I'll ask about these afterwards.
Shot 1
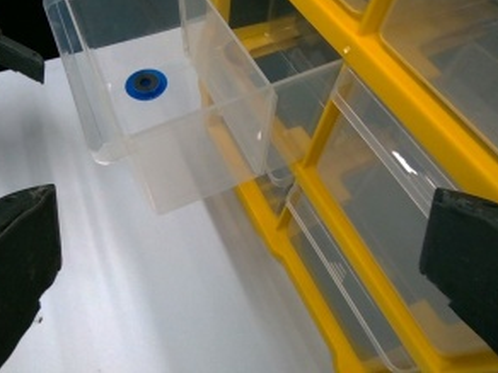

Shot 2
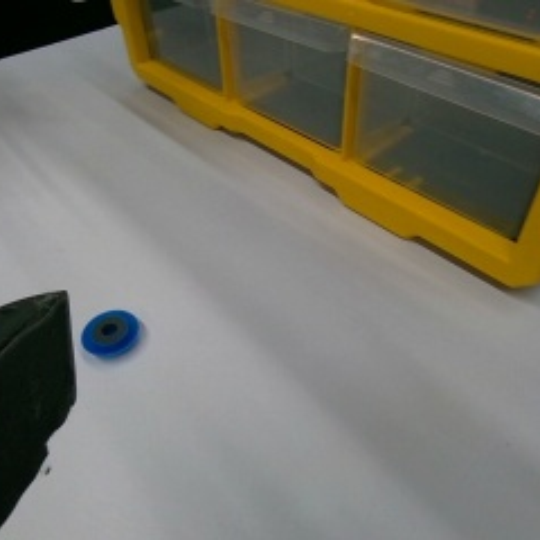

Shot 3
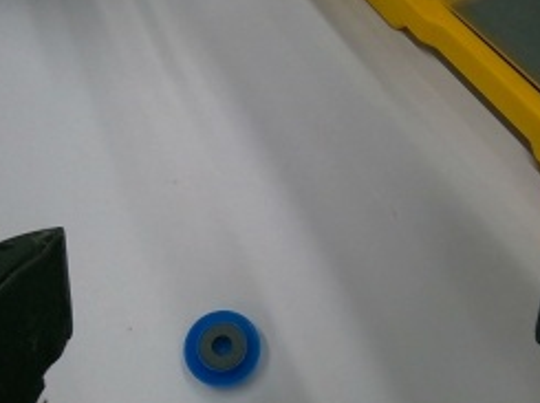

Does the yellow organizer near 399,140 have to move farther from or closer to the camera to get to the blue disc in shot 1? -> Farther
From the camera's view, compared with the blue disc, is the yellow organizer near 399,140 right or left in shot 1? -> Right
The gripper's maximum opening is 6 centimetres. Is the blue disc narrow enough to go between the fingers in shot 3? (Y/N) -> Y
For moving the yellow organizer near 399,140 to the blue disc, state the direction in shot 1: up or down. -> Up
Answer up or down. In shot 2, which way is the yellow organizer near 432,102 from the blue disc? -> Up
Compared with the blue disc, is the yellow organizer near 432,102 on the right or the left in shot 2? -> Right
